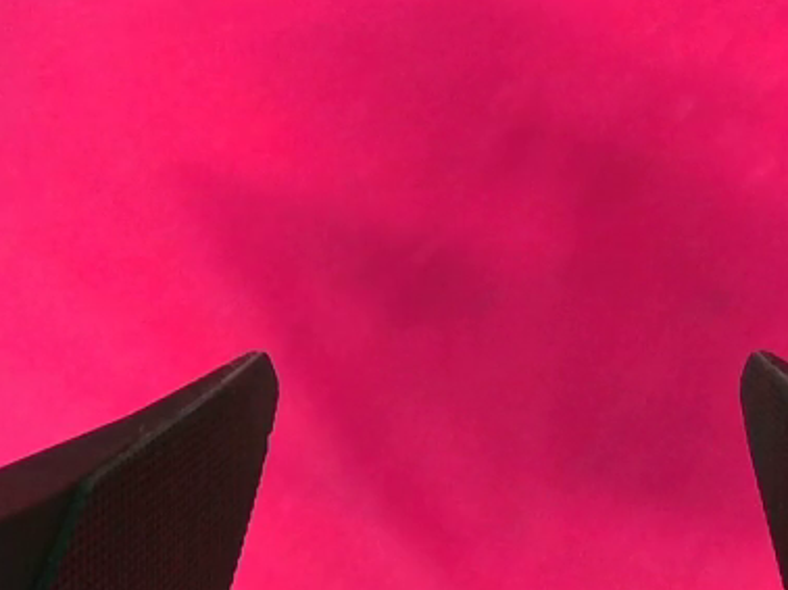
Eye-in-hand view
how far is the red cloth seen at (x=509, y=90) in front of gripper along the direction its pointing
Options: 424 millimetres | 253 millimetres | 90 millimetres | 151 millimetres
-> 90 millimetres
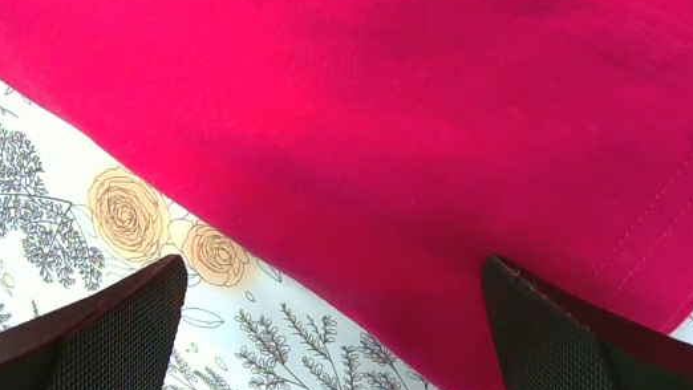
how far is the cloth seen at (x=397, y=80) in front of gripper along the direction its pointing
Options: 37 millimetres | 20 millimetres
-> 37 millimetres
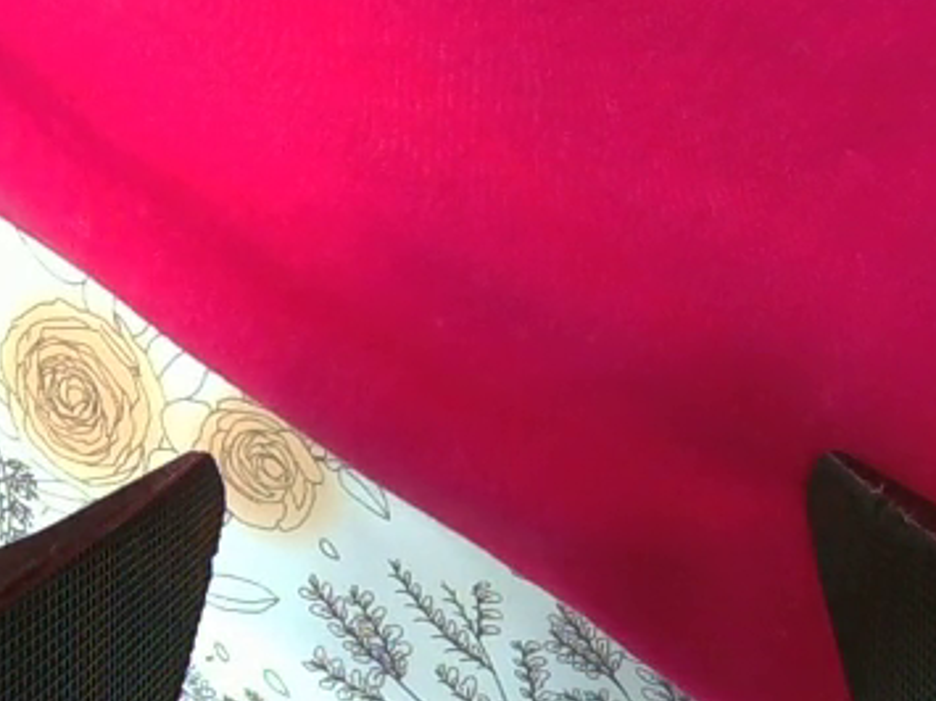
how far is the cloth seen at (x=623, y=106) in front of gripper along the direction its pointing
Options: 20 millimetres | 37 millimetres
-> 37 millimetres
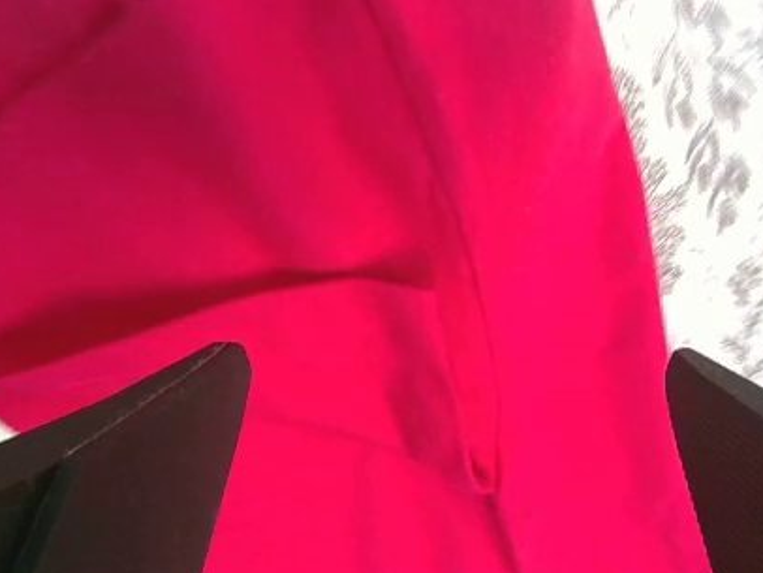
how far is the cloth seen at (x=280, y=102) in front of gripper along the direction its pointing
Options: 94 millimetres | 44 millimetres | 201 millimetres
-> 94 millimetres
